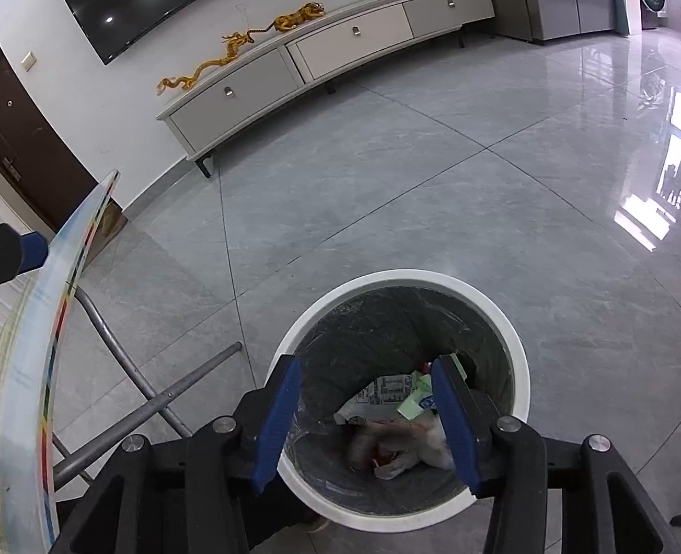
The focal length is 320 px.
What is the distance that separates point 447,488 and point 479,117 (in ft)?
3.443

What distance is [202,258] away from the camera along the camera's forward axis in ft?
3.319

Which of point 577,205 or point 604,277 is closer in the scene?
point 604,277

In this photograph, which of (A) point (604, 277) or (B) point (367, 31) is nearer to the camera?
(A) point (604, 277)

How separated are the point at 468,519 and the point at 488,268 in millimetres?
468

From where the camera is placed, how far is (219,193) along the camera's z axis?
1251mm

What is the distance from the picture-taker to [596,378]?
39.2 cm

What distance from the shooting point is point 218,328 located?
31.10 inches

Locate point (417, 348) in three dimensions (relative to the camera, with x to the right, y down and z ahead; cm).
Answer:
(10.1, 9.5, 41.3)

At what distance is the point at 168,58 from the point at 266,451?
70.16 inches

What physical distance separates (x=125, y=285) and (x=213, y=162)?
753 millimetres

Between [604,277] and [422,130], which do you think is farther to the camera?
[422,130]

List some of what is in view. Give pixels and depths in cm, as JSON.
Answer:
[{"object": "TV cabinet", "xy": [319, 54], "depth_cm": 121.0}]

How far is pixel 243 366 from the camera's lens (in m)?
0.683

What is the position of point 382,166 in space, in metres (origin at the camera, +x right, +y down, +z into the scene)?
(0.122, -0.329, 0.915)

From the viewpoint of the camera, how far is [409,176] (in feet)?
2.773

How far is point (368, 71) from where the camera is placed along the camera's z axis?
1.480m

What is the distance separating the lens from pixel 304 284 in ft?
2.485
